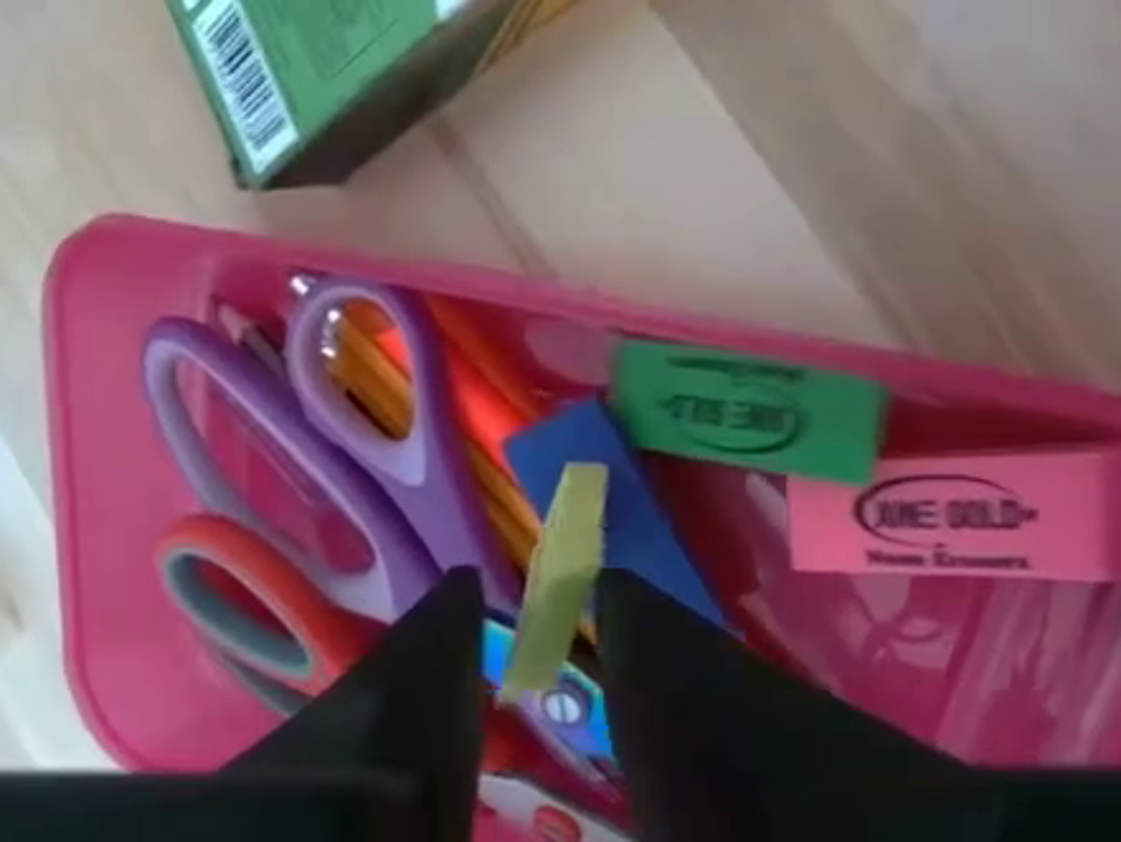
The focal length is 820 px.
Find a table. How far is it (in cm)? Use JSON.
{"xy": [970, 176], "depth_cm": 12.4}
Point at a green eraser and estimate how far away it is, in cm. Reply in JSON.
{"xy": [741, 414], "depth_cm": 13.8}
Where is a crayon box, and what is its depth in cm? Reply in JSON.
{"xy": [341, 72], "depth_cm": 14.4}
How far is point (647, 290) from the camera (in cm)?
15.3
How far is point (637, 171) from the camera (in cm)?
14.9
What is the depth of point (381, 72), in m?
0.140
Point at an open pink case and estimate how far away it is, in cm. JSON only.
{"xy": [1071, 686], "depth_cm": 12.9}
